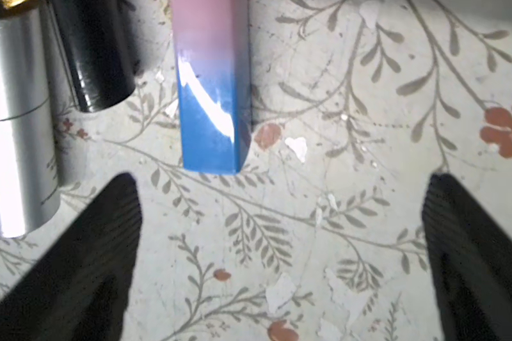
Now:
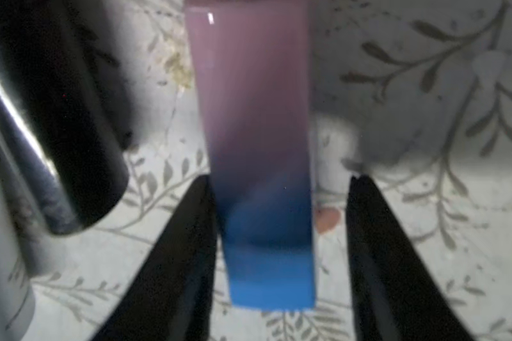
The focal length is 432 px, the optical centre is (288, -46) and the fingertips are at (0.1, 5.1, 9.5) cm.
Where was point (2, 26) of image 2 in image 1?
out of view
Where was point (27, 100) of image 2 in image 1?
[79, 16]
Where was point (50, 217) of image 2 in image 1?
[83, 98]
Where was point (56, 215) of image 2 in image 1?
[86, 96]
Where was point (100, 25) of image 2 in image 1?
out of view
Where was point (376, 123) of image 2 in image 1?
[300, 54]
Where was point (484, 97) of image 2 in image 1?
[369, 34]
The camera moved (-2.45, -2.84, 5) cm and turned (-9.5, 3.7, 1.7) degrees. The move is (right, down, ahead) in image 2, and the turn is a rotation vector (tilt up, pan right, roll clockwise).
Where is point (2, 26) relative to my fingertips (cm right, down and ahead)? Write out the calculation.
In image 1: out of view, so can't triangulate
Depth ≈ 7.6 cm
Right of the camera = (x - centre x) × depth / focal length = (2 - 288) × 7.6 / 432 = -5.0 cm
Down from the camera = (y - centre y) × depth / focal length = (26 - (-46)) × 7.6 / 432 = 1.3 cm
Offset = (right, down, depth) - fingertips = (-5.0, 1.3, 7.6) - (0.1, 5.1, 9.5) = (-5.1, -3.8, -1.9) cm
Between the fingers? no
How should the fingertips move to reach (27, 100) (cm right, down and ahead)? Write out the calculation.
In image 1: (79, 16)
Lens distortion: small
Corrected for the turn = (79, 16) rotated by (9.5, -3.7, -1.7) degrees = (47, -48)
Parallax in y = -48 - 100 = -148 px
Pixels from centre = -48 - (-46) = -2 px
Depth = (focal length × move down - pixels from centre × move ahead) / parallax = (432 × (-2.84) - (-2) × 5) / (-148) = (-1226.88 - (-10)) / (-148) = -1216.88 / (-148) = 8.2 cm
Right of the camera ≈ -5.0 cm
Down from the camera ≈ 2.6 cm
Offset = (right, down, depth) - fingertips = (-5.0, 2.6, 8.2) - (0.1, 5.1, 9.5) = (-5.1, -2.5, -1.3) cm
Between the fingers? no
